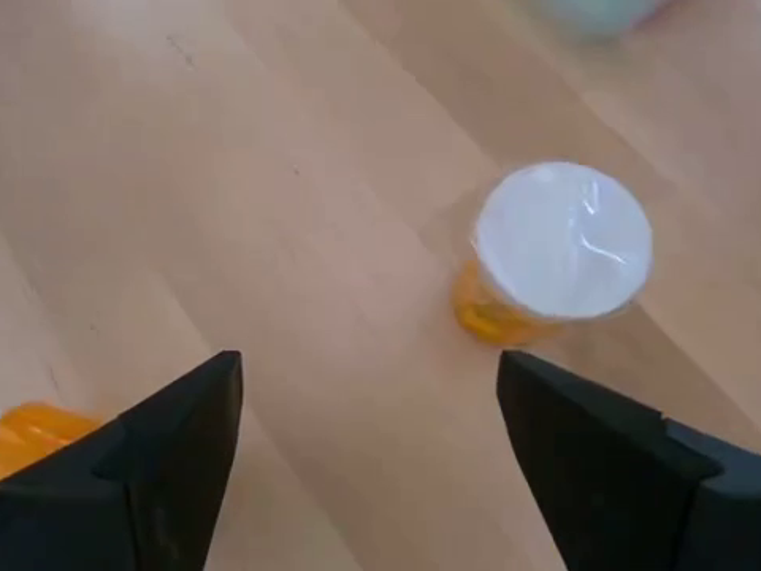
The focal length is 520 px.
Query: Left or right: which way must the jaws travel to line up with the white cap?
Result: Right
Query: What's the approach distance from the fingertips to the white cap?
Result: 3.7 cm
